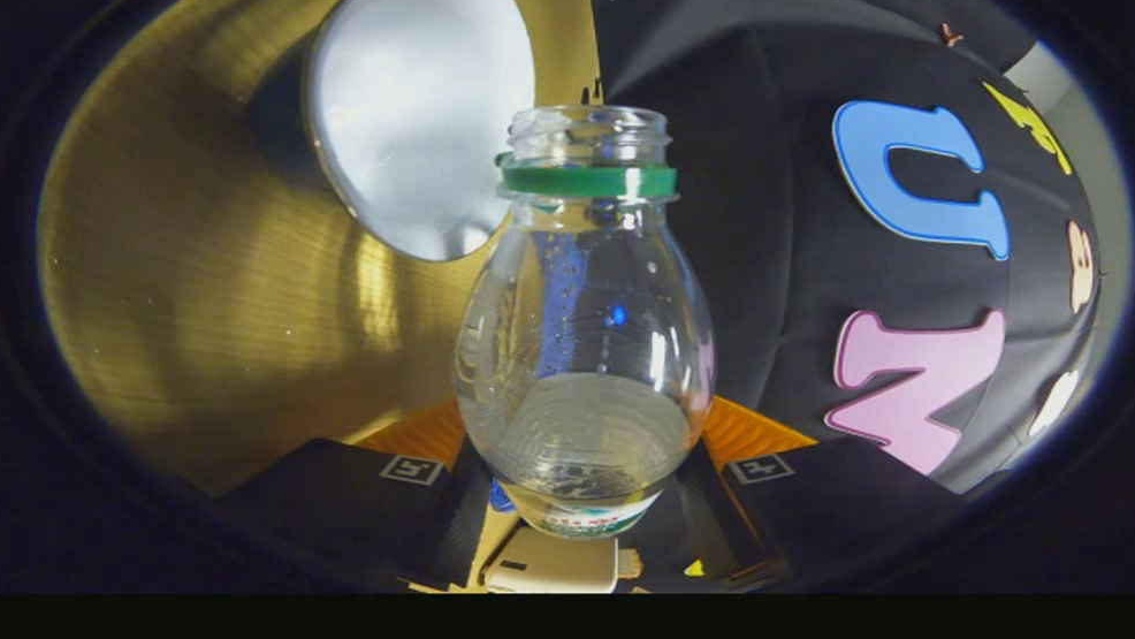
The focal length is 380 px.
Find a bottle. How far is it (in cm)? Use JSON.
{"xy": [584, 352], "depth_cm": 7.9}
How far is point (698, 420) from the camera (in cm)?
9.0
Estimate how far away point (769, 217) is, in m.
0.478
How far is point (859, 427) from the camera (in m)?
0.319
